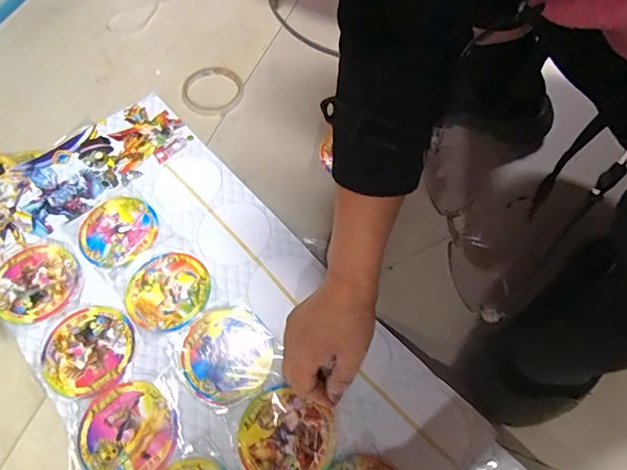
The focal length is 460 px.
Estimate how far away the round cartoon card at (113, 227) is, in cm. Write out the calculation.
Opposite edges: (78, 231), (158, 231)
Physical size ≈ 9.9 cm
Size in pixels = 158 - 78 = 80 px
Distance = focal length * physical size / size in pixels = 460 * 9.9 / 80 = 56.9 cm
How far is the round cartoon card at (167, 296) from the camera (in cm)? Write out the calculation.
Opposite edges: (125, 291), (210, 291)
Physical size ≈ 9.8 cm
Size in pixels = 210 - 125 = 85 px
Distance = focal length * physical size / size in pixels = 460 * 9.8 / 85 = 53.0 cm
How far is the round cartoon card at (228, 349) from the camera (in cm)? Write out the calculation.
Opposite edges: (227, 306), (227, 405)
Physical size ≈ 10.5 cm
Size in pixels = 405 - 306 = 99 px
Distance = focal length * physical size / size in pixels = 460 * 10.5 / 99 = 48.8 cm
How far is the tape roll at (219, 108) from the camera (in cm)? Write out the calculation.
Opposite edges: (181, 91), (244, 91)
Physical size ≈ 9.2 cm
Size in pixels = 244 - 181 = 63 px
Distance = focal length * physical size / size in pixels = 460 * 9.2 / 63 = 67.2 cm
